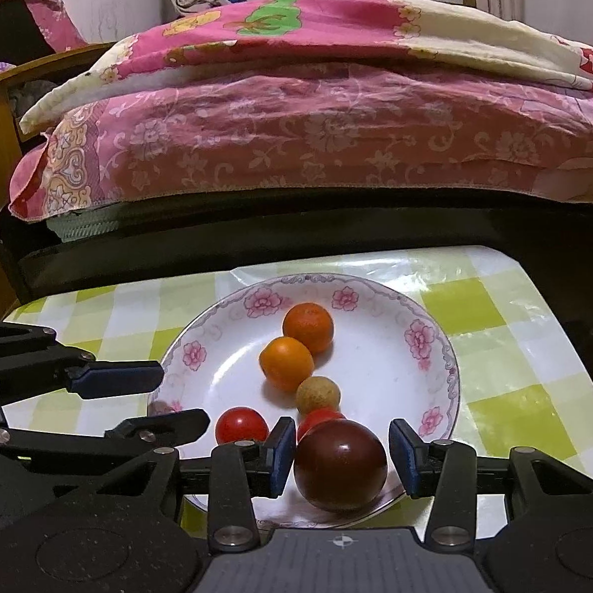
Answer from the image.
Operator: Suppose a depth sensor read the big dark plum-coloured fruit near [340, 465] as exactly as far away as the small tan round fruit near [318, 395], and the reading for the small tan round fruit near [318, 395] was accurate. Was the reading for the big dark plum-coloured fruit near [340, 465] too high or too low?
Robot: too high
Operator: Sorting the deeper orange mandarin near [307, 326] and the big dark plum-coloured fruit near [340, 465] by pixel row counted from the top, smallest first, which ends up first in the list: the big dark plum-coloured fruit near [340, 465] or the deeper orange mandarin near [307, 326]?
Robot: the deeper orange mandarin
